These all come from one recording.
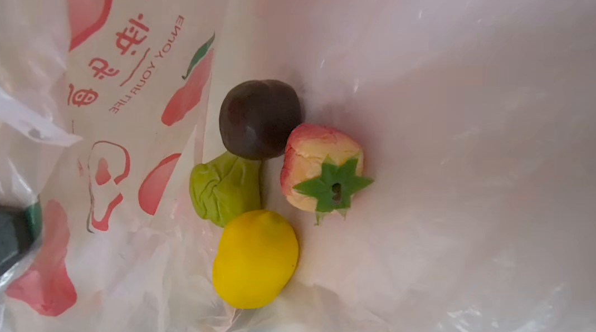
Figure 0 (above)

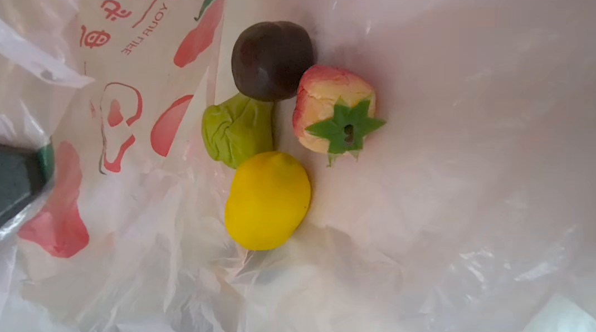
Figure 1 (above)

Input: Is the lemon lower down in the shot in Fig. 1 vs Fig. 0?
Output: no
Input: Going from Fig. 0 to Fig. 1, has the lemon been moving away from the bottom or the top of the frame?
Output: the bottom
